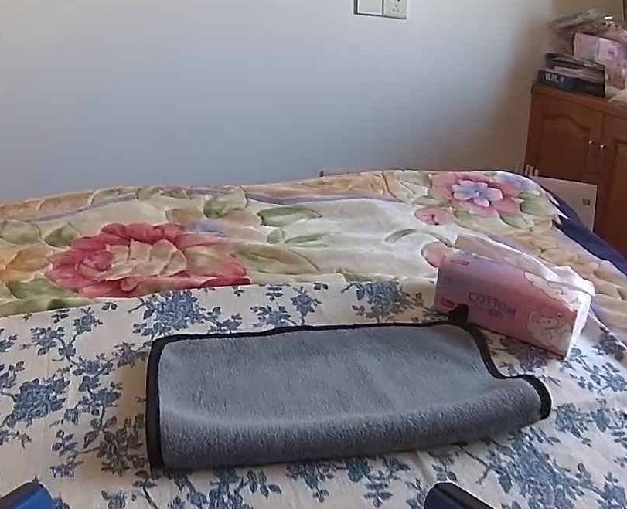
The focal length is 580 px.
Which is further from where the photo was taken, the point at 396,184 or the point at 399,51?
the point at 399,51

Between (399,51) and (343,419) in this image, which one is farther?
(399,51)

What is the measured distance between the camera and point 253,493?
32.9 cm

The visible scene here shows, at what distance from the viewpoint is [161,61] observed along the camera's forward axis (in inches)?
61.95

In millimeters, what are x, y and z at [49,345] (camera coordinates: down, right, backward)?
(80, -244, -489)

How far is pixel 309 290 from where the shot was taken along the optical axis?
61.4 centimetres

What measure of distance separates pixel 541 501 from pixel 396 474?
0.102 metres

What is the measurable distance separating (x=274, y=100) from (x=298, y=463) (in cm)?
147.4

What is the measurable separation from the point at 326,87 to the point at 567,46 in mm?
862

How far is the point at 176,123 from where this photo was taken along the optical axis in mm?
1650

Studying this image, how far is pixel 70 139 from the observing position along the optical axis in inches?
62.08

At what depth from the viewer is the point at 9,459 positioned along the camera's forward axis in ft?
1.099

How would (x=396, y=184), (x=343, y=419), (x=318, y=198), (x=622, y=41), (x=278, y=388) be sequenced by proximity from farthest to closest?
(x=622, y=41)
(x=396, y=184)
(x=318, y=198)
(x=278, y=388)
(x=343, y=419)

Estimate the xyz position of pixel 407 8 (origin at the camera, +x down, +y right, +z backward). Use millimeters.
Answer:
(-784, 310, -1692)

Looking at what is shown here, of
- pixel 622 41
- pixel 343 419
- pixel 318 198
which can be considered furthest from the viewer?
pixel 622 41

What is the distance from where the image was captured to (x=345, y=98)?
1.749m

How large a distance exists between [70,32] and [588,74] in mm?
1553

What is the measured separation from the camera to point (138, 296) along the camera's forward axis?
2.099ft

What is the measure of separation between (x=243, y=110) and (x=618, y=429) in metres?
1.466

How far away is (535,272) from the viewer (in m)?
0.526

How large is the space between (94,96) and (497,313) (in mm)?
1389

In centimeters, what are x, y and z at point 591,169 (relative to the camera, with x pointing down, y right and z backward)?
(-28.9, 85.5, -162.1)

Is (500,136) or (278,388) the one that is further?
(500,136)
